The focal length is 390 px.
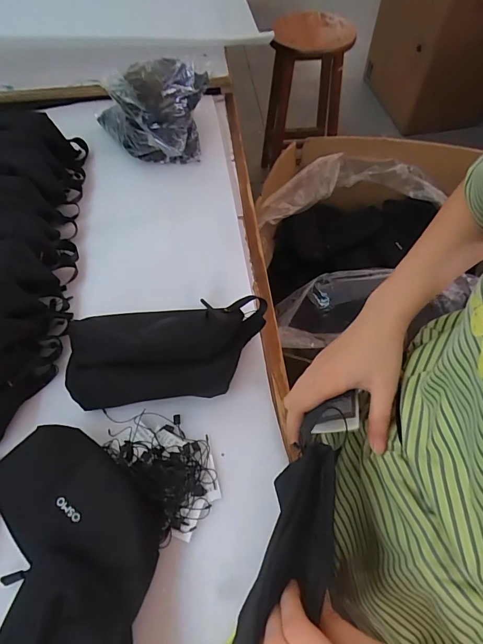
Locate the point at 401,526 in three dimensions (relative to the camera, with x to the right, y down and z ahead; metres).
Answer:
(0.124, 0.159, 0.300)

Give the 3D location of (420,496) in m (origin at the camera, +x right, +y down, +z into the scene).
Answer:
(0.141, 0.137, 0.304)

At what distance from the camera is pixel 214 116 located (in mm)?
678

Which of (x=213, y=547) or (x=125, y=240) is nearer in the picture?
(x=213, y=547)

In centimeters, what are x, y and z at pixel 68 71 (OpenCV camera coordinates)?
(-30.7, -44.5, 68.6)

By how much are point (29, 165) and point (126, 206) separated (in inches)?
5.22

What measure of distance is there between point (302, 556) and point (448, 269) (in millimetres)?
287

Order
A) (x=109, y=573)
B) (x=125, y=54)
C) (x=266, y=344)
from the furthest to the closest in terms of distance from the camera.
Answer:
(x=125, y=54), (x=266, y=344), (x=109, y=573)

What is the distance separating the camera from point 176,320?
0.409 meters

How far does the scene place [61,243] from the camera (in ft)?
1.728

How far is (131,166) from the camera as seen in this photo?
23.63 inches

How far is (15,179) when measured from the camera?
49.1 centimetres

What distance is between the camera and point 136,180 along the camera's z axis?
580 mm

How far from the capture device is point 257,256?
1.759 feet

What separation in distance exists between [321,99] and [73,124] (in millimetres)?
1262

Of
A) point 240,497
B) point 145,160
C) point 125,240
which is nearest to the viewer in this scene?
point 240,497

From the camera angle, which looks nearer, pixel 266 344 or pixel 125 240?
pixel 266 344

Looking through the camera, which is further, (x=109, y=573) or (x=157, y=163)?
(x=157, y=163)

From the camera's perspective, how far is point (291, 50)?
1194mm

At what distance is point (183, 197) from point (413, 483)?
1.540 feet

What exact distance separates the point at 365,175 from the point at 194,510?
3.085 feet

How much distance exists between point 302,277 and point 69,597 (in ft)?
2.869

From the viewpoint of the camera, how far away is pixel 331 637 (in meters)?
0.253
